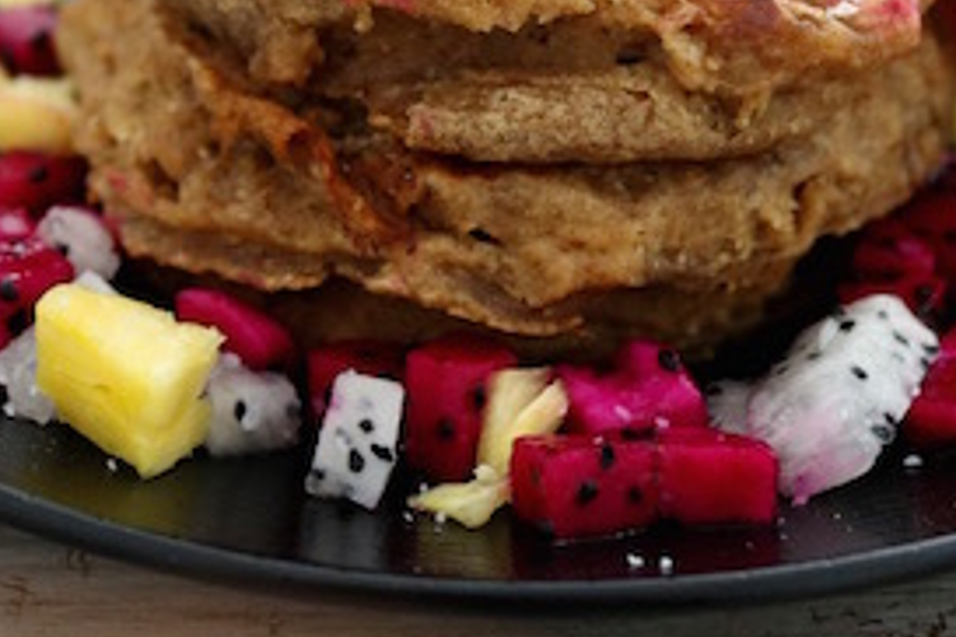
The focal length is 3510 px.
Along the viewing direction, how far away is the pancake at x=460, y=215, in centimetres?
~50.2cm
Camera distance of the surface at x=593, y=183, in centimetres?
~50.6cm
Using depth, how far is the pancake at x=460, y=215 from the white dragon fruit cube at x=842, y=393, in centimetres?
~6.0cm
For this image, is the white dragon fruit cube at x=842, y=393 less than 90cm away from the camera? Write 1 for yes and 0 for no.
1
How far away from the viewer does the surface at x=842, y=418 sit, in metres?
~0.488m
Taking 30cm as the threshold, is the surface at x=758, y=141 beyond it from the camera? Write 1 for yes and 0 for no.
1
